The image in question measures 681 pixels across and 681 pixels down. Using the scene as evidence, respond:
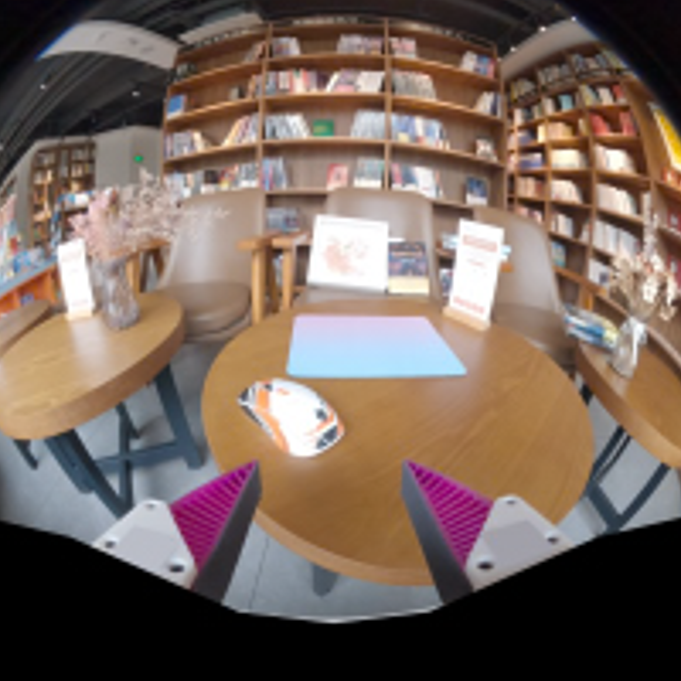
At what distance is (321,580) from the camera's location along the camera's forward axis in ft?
1.505

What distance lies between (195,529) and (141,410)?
1.202 m

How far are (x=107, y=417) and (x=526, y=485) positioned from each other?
4.477ft

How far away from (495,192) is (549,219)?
3.902 feet

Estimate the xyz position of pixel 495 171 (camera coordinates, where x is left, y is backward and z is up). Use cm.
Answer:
(-117.1, -174.9, 128.4)

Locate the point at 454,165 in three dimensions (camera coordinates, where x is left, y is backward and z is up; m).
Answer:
(-0.867, -1.851, 1.337)

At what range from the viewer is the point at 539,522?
72mm

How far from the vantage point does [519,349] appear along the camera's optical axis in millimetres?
501

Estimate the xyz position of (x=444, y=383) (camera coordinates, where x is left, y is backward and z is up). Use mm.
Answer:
(-146, -397, -58)

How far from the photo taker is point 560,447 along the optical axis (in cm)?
27.3

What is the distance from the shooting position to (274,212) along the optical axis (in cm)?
190.5

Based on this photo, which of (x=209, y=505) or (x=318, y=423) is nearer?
(x=209, y=505)

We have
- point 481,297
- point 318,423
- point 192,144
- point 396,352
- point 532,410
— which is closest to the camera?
point 318,423

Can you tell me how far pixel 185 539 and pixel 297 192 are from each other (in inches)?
82.64

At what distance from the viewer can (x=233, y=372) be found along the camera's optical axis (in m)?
0.396

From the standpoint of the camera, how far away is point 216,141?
71.30 inches

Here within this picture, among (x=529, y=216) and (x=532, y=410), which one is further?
(x=529, y=216)

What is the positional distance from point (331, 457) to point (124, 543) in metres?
0.231

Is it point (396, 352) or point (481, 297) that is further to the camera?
point (481, 297)

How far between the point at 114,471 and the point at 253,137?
207.9 centimetres

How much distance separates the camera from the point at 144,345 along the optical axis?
1.453 ft

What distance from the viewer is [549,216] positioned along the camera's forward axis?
233.3 cm

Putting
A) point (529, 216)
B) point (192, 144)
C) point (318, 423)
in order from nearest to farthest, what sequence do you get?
1. point (318, 423)
2. point (192, 144)
3. point (529, 216)
